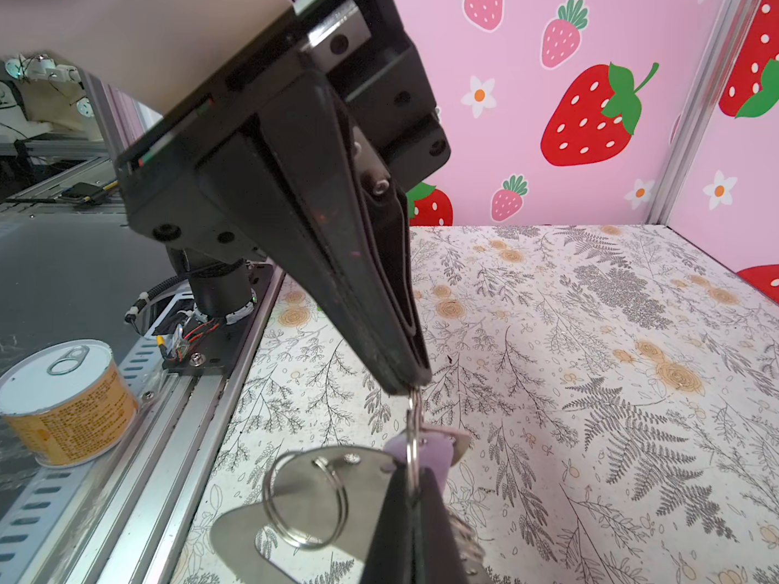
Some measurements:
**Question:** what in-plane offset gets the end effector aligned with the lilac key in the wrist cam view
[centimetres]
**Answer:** 0.7 centimeters to the right, then 0.7 centimeters up

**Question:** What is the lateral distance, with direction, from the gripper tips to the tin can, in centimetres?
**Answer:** 26.4 centimeters to the left

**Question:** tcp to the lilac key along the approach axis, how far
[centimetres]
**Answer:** around 0.8 centimeters

